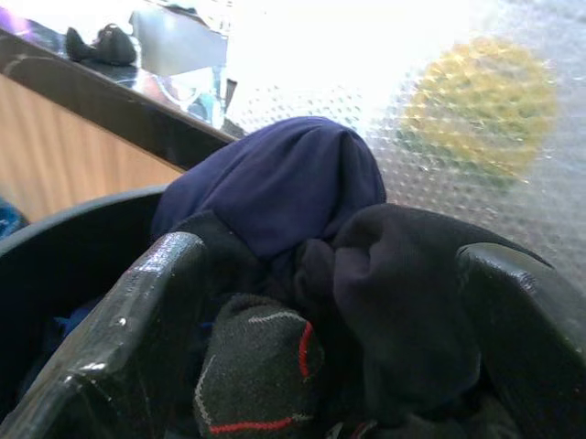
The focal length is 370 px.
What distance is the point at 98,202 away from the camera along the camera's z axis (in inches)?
9.74

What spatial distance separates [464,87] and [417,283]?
0.140 m

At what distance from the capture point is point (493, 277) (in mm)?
82

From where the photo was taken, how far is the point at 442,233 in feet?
0.406

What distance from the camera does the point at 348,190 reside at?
0.217 metres

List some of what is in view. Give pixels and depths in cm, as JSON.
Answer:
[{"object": "black garment", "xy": [402, 292], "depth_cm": 12.6}]

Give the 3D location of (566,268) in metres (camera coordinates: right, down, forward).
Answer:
(0.166, 0.031, 0.229)

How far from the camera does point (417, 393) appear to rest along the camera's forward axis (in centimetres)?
12.8

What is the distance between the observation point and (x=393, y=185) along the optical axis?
0.262 m

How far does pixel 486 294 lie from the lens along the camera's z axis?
0.086 metres

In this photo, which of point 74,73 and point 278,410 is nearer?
point 278,410

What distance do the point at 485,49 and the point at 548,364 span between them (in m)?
0.181

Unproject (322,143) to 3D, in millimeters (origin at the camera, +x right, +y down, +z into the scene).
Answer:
(15, -44, 215)

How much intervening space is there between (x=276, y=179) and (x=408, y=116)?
9.4 centimetres

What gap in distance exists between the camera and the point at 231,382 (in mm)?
138

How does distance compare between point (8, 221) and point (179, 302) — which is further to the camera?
point (8, 221)

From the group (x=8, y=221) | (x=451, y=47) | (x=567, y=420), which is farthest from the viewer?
(x=8, y=221)

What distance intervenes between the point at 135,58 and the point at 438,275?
61.7 cm
